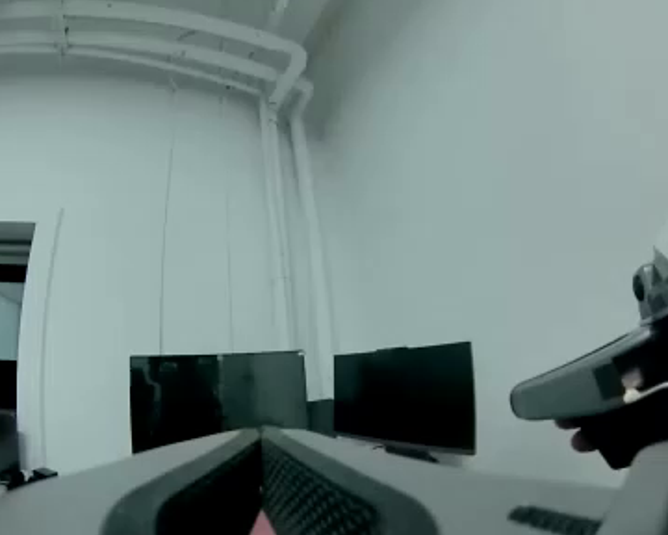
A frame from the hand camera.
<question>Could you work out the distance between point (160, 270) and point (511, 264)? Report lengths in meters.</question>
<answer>approx. 1.333 m</answer>
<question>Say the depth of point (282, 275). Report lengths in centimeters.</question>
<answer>approx. 126.3 cm</answer>
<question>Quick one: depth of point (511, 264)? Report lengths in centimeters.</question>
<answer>approx. 94.7 cm</answer>
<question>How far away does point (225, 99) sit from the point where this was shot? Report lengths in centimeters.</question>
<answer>approx. 156.1 cm</answer>
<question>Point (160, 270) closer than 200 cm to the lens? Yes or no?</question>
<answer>yes</answer>
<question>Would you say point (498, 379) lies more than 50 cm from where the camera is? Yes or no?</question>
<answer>yes</answer>
